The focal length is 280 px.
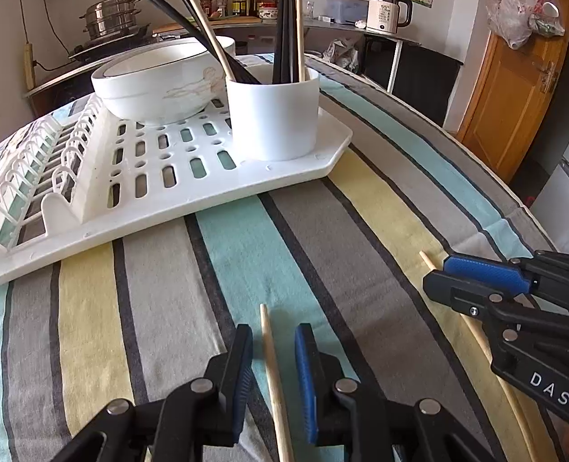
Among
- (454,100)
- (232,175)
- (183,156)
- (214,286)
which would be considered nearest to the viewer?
(214,286)

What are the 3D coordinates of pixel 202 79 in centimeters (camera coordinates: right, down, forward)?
(-7.1, -13.8, 21.5)

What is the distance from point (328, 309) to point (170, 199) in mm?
119

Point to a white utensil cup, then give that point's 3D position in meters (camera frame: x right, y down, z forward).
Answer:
(274, 118), at (-0.006, -0.075, 0.174)

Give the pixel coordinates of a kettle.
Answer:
(386, 11)

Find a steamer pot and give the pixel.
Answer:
(114, 17)

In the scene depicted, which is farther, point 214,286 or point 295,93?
point 295,93

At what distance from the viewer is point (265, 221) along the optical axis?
0.173 m

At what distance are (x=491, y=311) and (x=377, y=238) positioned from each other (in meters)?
0.088

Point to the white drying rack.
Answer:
[150, 186]

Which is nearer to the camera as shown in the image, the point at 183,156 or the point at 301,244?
the point at 301,244

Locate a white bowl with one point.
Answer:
(159, 80)

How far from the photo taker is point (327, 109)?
0.300 m

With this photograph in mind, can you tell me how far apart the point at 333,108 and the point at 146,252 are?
0.856 ft

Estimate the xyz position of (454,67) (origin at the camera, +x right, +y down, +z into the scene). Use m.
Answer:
(1.126, -1.121, 1.343)

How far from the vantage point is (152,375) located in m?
0.105

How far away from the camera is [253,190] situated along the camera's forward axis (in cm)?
17.4

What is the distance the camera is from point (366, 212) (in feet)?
0.608

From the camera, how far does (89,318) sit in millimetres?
120

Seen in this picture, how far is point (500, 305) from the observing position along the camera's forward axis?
0.301 ft

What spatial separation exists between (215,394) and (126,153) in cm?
22.7

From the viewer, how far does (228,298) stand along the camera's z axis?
136 millimetres
